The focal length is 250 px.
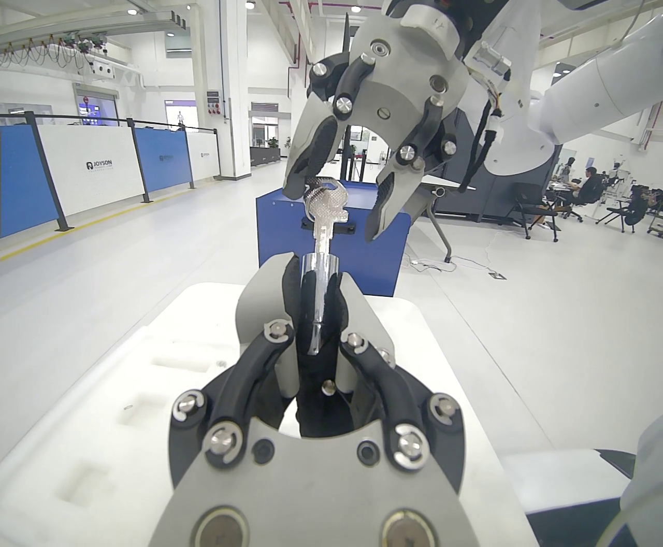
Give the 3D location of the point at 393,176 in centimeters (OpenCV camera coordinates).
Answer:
(4.9, -6.6, 16.0)

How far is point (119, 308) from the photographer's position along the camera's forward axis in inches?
58.69

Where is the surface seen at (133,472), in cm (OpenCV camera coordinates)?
(-19.3, 20.4, 24.1)

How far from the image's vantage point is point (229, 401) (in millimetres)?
67

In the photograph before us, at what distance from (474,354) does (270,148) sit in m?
7.13

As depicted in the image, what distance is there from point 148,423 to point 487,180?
4767mm

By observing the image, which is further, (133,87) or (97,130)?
(133,87)

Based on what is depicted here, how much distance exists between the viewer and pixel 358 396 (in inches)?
3.27

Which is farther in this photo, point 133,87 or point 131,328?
point 133,87

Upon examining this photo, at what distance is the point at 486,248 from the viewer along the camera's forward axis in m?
3.01

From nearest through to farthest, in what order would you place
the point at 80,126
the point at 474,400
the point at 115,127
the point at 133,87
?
the point at 474,400
the point at 80,126
the point at 115,127
the point at 133,87

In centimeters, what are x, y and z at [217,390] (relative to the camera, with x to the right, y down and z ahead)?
(-3.0, 3.4, 7.4)

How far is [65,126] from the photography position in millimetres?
2489

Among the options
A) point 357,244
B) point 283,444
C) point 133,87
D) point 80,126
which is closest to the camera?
point 283,444

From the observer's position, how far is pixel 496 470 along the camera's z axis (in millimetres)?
293

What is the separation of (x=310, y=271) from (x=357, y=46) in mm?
129

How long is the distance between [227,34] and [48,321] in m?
5.19

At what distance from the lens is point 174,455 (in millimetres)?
58

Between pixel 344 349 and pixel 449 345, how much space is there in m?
1.62

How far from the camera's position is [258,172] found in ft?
23.36

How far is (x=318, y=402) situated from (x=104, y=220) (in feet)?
13.34

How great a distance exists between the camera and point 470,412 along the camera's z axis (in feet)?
1.21

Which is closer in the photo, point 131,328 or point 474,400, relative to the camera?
point 474,400
